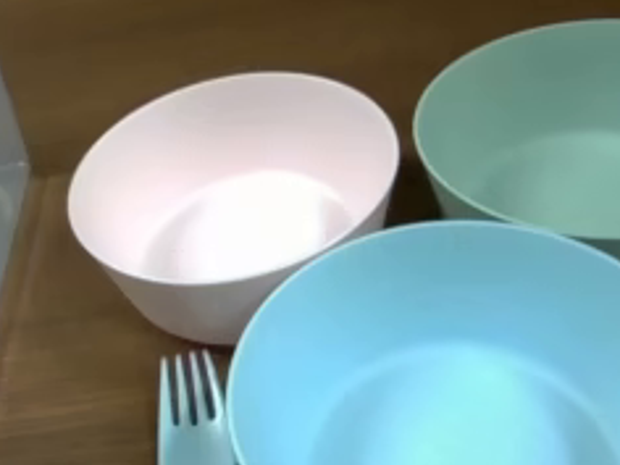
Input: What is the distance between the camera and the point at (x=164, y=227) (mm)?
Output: ~369 millimeters
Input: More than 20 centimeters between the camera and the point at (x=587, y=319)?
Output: yes
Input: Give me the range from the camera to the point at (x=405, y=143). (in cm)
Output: ~40.5 centimeters
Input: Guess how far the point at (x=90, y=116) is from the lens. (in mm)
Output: ~464 millimeters
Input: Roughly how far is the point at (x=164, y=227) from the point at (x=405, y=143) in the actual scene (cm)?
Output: ~11.9 centimeters
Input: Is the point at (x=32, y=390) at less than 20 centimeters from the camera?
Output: no
